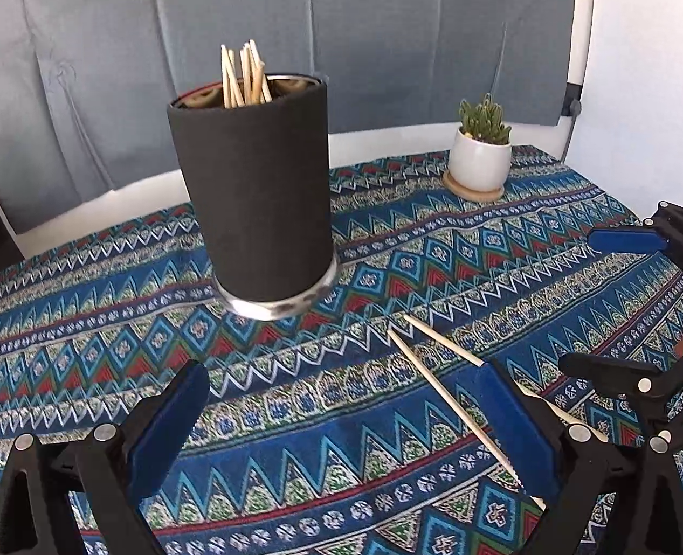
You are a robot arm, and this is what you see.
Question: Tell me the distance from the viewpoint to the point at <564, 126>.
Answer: I'd say 625 mm.

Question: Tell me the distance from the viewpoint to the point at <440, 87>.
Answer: I'd say 485 mm.

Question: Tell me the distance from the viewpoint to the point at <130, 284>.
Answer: I'd say 286 mm.

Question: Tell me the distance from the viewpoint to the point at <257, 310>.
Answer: I'd say 259 mm.

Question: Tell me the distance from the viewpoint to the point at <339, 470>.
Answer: I'd say 175 mm.

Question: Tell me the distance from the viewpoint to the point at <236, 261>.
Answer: I'd say 230 mm.

